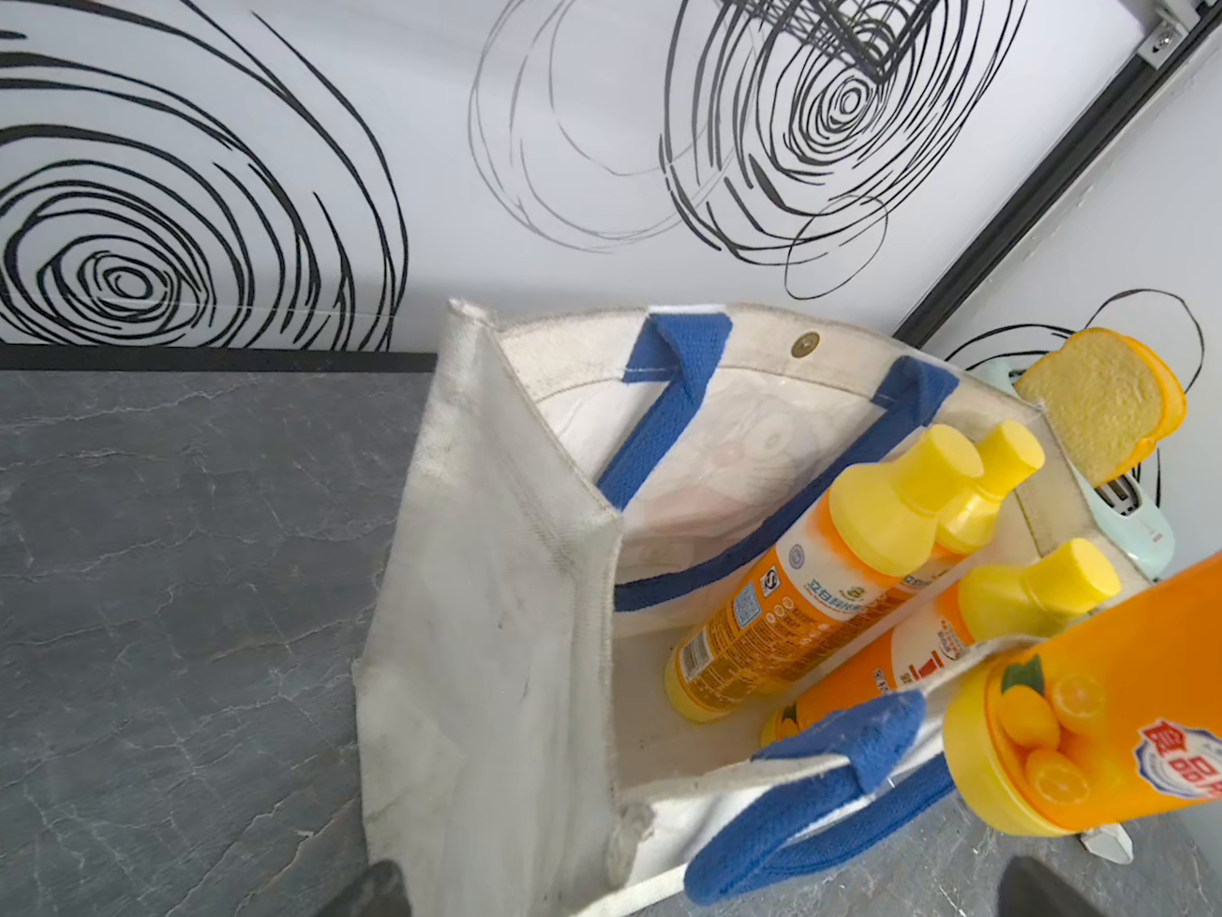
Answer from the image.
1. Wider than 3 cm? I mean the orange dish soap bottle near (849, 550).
Yes.
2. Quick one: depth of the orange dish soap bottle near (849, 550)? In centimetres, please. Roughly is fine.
~29 cm.
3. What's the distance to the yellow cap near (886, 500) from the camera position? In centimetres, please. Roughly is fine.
~28 cm.
